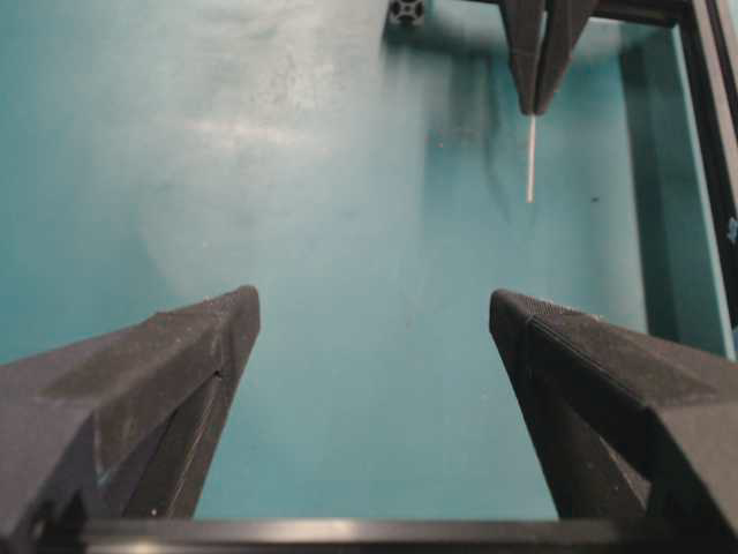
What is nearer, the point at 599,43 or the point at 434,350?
the point at 434,350

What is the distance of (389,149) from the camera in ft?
1.19

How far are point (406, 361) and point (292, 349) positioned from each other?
0.153ft

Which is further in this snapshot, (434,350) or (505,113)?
(505,113)

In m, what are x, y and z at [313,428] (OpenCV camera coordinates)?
(-0.016, 0.059, 0.279)

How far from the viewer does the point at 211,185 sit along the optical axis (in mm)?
345

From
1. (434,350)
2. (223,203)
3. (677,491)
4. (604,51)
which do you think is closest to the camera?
(677,491)

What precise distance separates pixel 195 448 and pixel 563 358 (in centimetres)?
6.3

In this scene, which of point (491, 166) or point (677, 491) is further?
point (491, 166)

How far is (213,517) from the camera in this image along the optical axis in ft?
0.85

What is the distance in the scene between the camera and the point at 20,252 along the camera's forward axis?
1.048ft

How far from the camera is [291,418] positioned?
0.921 feet

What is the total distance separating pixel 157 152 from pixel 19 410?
0.28 meters

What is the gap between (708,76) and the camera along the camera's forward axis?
0.35 meters

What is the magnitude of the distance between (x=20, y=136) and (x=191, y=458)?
0.29 metres

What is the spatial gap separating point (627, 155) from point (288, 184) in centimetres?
17.0

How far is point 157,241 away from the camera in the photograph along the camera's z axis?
0.33m

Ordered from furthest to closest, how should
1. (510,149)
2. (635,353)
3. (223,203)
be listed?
(510,149) → (223,203) → (635,353)

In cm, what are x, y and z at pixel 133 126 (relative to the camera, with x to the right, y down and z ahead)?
(-11.1, -7.3, 36.6)

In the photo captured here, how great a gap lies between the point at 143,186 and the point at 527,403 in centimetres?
25.1

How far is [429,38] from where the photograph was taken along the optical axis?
0.41m

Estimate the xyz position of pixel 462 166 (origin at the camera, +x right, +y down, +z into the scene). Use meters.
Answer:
(0.052, -0.051, 0.358)

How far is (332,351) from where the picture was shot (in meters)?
0.30
